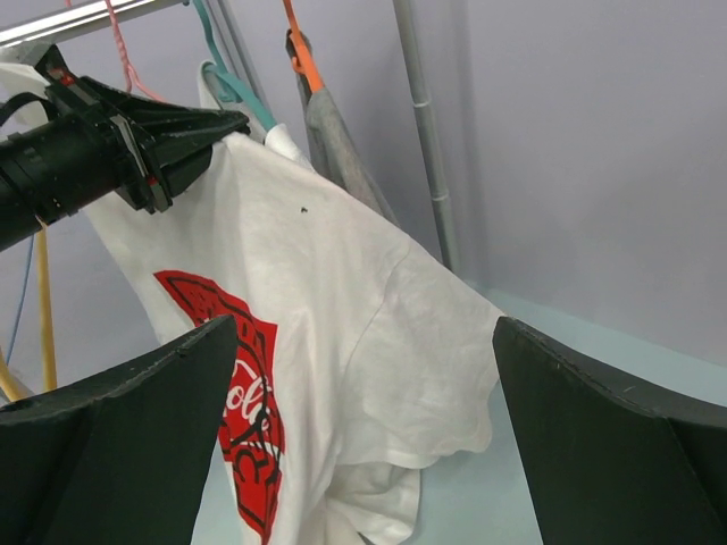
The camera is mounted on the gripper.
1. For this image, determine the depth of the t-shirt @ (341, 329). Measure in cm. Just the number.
35.9
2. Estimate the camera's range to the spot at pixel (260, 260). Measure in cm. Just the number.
35.8
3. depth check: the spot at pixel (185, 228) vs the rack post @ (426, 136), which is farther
rack post @ (426, 136)
